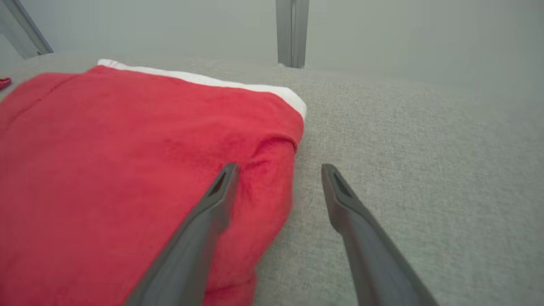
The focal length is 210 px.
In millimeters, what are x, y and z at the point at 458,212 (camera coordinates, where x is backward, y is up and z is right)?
(-123, -36, 112)

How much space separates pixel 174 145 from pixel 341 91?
0.612 ft

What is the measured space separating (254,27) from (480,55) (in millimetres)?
512

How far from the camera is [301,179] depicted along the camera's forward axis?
14.2 cm

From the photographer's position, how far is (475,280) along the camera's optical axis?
0.323 feet

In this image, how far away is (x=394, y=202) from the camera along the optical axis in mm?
129

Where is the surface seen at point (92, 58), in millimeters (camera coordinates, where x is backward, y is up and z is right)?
(-330, 151, -290)

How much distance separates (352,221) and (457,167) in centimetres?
12.8

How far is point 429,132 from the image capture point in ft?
0.572

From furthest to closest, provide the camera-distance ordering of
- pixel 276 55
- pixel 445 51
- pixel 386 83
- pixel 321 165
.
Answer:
pixel 276 55
pixel 445 51
pixel 386 83
pixel 321 165

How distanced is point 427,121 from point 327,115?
89mm

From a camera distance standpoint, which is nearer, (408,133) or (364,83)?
(408,133)

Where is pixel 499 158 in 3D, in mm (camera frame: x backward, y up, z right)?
(-152, -5, 172)

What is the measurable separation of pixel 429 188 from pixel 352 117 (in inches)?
3.25

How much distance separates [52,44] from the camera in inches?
31.00

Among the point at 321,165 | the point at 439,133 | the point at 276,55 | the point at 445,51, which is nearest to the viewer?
the point at 321,165

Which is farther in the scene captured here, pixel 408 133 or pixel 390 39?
pixel 390 39

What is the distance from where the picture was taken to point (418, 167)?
0.147 metres

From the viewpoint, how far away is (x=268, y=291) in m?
0.099

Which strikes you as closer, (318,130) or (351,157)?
(351,157)

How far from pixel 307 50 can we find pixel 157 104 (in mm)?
503

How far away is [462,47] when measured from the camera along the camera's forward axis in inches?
16.95

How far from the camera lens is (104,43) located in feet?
2.318
